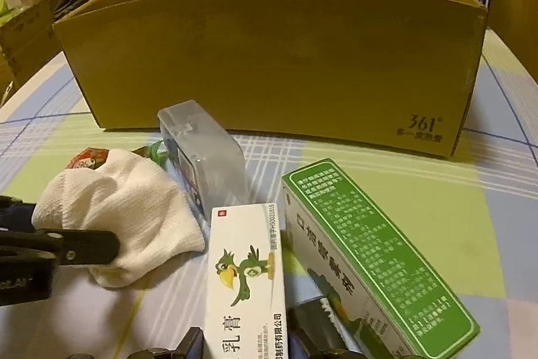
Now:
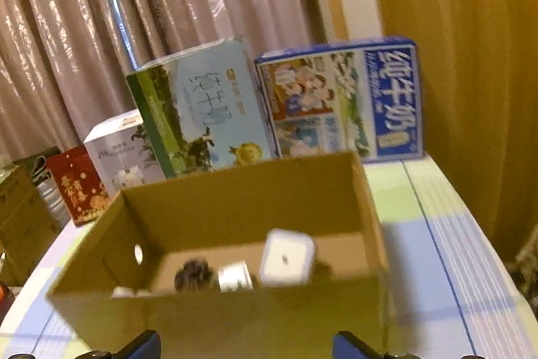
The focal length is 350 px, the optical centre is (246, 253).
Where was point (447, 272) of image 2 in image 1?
[514, 111]
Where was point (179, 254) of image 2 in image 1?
hidden
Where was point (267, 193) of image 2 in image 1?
out of view
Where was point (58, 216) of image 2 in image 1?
hidden
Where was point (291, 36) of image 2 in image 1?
out of view
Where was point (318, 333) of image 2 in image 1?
[391, 79]
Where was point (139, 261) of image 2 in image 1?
hidden
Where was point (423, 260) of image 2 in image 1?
[489, 93]
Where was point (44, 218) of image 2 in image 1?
hidden
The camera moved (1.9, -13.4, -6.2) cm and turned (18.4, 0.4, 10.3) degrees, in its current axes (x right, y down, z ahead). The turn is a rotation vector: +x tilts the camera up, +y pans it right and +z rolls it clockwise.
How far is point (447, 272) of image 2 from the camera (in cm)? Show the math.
Match in image 1: (514, 111)
Lens distortion: too large to triangulate
Depth: about 38.4 cm
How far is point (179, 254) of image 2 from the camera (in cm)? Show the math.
Match in image 1: hidden, so can't triangulate
Depth: about 54.5 cm
